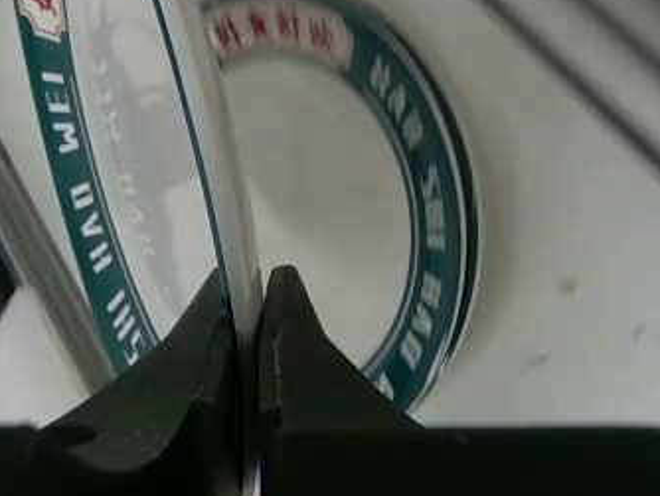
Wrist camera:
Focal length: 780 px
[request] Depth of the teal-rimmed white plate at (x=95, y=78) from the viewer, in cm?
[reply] 22.1 centimeters
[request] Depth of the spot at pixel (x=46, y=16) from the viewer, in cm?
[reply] 22.8 centimeters
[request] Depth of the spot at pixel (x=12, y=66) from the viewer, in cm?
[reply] 43.1 centimeters
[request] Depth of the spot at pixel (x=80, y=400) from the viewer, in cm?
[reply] 41.3 centimeters
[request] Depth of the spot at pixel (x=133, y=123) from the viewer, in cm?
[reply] 21.5 centimeters
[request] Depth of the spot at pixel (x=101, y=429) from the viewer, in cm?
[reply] 7.5 centimeters
